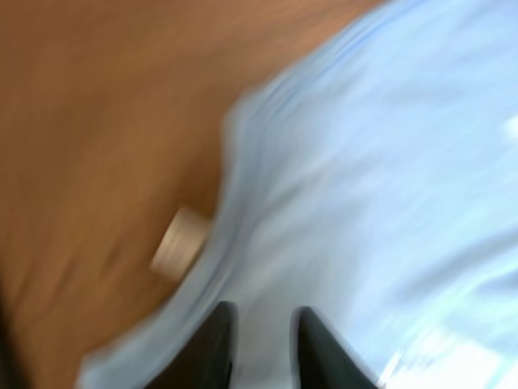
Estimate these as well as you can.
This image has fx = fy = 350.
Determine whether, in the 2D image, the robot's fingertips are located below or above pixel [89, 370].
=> above
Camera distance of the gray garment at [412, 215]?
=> about 205 mm
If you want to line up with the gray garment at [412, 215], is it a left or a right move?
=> right
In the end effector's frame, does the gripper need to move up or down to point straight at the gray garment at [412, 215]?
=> down
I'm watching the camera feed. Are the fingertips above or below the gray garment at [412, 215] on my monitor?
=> below
